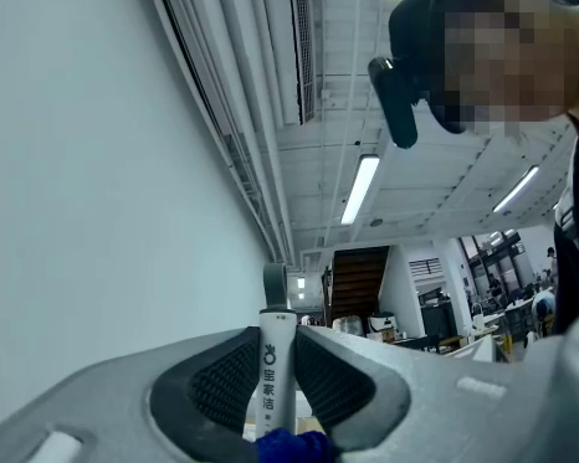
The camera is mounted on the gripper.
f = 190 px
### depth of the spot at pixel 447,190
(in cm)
264.5 cm

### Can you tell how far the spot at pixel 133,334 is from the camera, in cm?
52.1 cm

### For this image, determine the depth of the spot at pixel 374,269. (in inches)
165.6 in

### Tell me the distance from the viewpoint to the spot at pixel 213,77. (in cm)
103.2 cm

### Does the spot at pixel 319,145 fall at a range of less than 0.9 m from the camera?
no

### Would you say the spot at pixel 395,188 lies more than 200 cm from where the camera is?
yes

